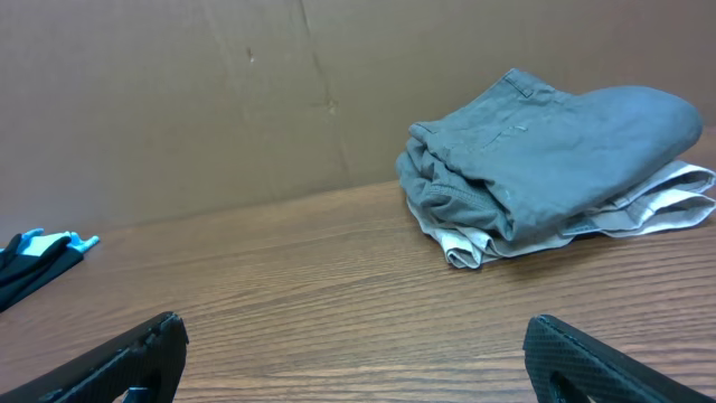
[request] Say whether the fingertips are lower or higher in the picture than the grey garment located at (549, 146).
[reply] lower
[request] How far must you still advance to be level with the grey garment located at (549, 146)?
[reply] 31.5 cm
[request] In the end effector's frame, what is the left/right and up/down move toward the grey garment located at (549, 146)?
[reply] 21.2 cm right / 4.0 cm down
